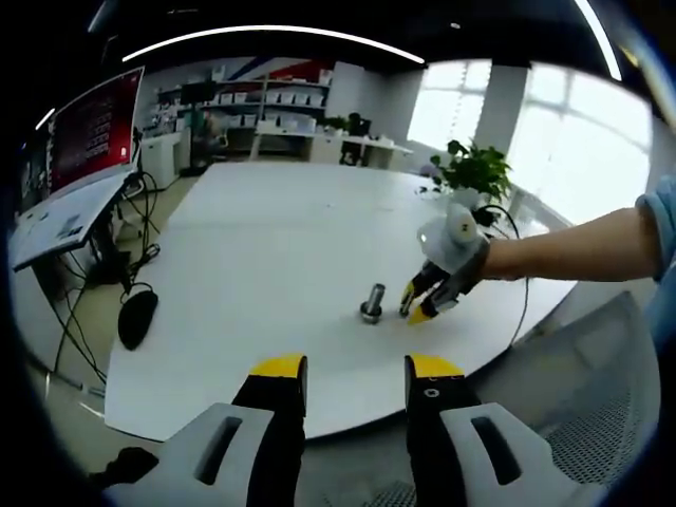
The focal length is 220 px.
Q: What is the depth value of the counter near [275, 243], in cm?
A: 47.8 centimetres
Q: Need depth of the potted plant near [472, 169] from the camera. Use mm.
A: 861 millimetres
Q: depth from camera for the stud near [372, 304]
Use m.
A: 0.337 metres
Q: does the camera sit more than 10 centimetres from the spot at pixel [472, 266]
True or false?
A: True
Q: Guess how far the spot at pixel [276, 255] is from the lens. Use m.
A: 0.445 metres
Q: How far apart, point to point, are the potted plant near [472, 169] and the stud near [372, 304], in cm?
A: 88.0 centimetres
